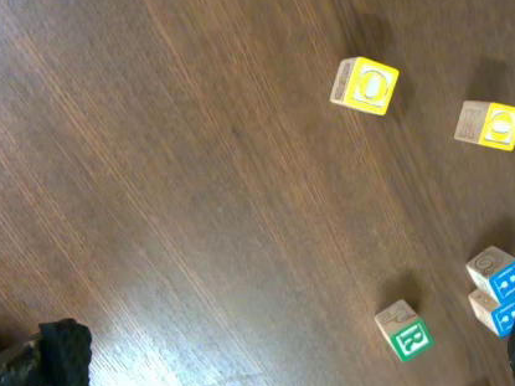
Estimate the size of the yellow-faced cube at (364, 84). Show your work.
Real size ≈ 4.0 cm
Edge pixels: (336, 76), (393, 93)
Size in pixels = sqrt((393 - 336)^2 + (93 - 76)^2) = 59 px
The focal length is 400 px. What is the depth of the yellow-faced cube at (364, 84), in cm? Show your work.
Depth = focal length * real size / size in pixels = 400 * 4.0 / 59 = 27.1 cm
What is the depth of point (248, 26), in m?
0.263
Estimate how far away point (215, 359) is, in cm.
32.4
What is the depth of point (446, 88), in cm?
30.3
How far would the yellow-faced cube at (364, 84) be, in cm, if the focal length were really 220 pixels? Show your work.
Depth = focal length * real size / size in pixels = 220 * 4.0 / 59 = 14.9 cm
